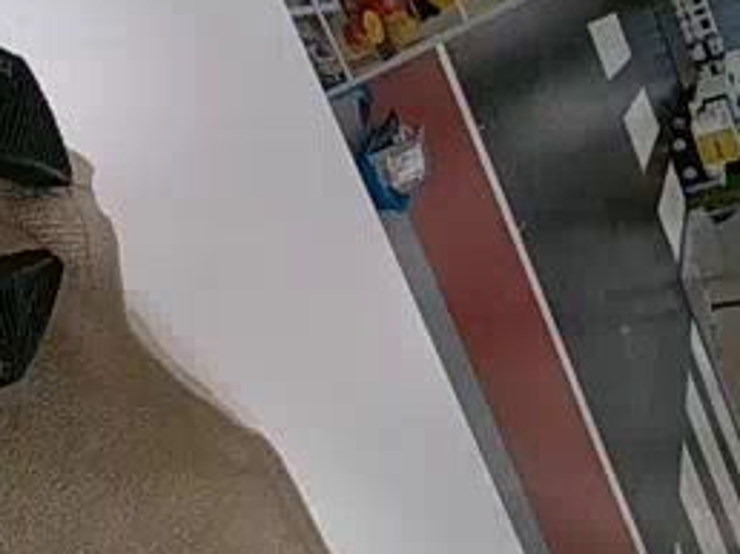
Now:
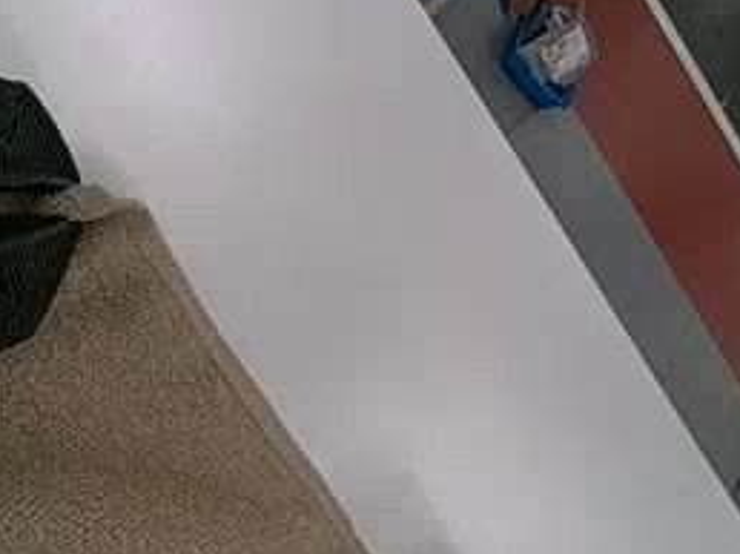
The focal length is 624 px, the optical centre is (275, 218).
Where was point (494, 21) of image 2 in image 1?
[354, 128]
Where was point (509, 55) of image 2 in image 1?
[361, 159]
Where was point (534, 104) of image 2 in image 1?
[377, 207]
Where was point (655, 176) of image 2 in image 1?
[465, 283]
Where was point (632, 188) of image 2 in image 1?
[447, 290]
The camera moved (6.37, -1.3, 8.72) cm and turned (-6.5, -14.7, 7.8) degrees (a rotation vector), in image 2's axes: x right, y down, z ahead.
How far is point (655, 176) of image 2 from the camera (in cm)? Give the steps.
Same point in image 1: (465, 283)
Lens distortion: small
Without the rotation = (465, 283) rotated by (6.5, 14.7, -7.8) degrees = (661, 174)
Parallax in x = 661 - 655 = 6 px, too small to triangulate
Depth by eye ~ 190.2 cm
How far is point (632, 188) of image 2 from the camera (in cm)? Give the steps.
Same point in image 1: (447, 290)
Lens distortion: small
Without the rotation = (447, 290) rotated by (6.5, 14.7, -7.8) degrees = (640, 185)
Parallax in x = 640 - 632 = 8 px, too small to triangulate
Depth by eye ~ 182.5 cm
